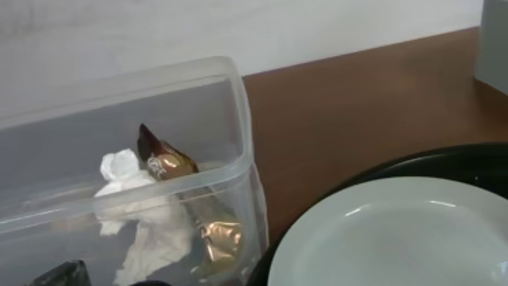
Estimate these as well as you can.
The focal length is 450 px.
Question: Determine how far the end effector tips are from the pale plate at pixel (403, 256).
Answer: approximately 0.232 meters

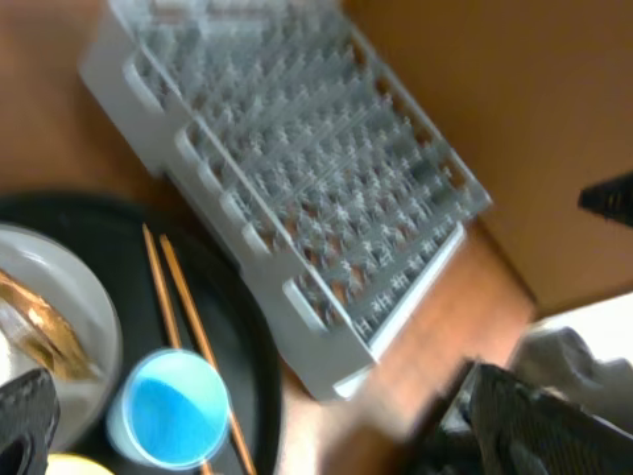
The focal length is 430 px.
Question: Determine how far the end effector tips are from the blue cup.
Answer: approximately 0.269 meters

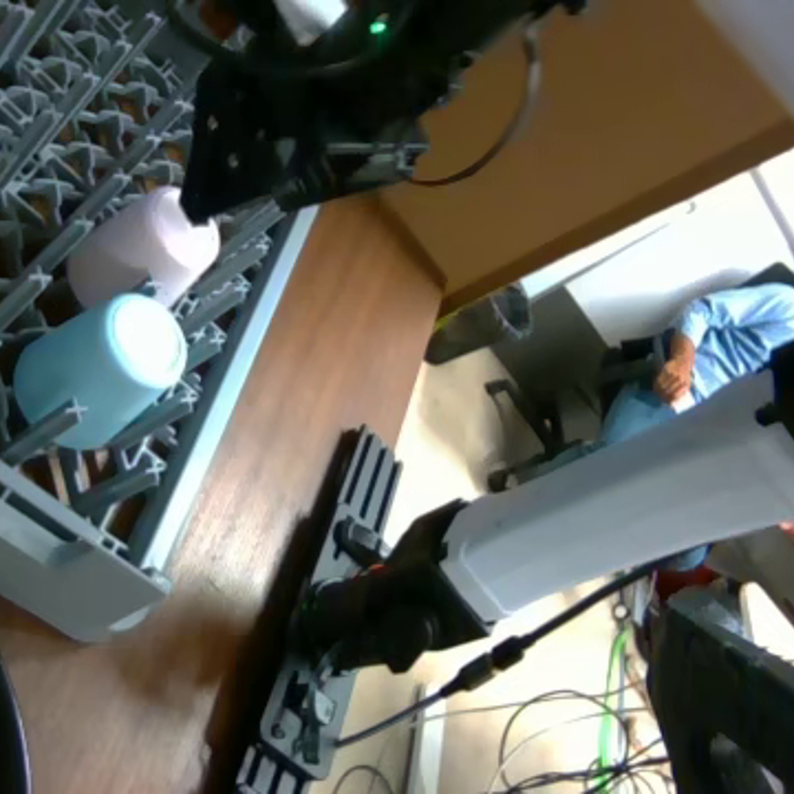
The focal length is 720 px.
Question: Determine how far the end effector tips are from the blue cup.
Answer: approximately 0.306 meters

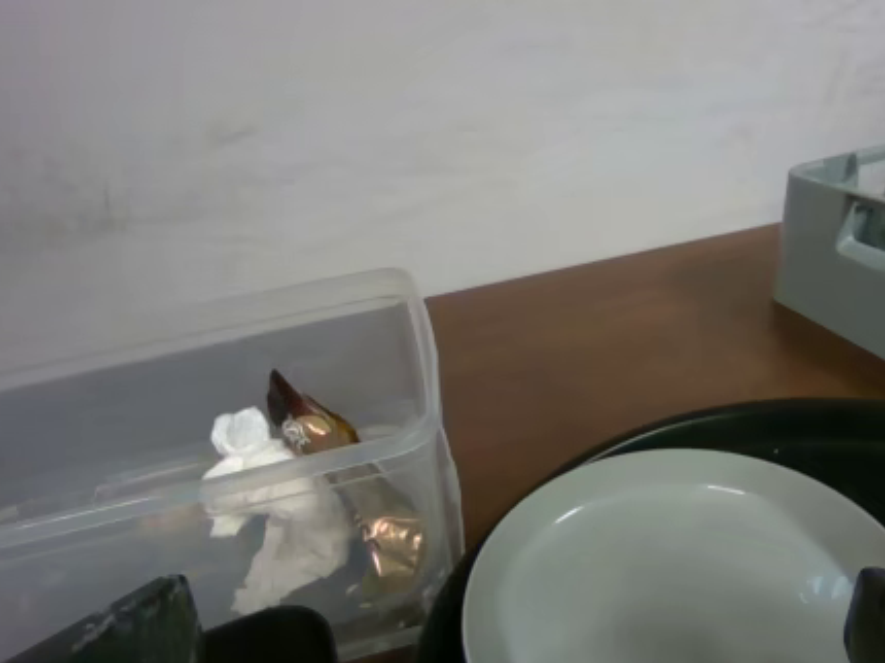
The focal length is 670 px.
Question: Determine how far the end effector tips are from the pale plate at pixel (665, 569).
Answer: approximately 0.232 meters

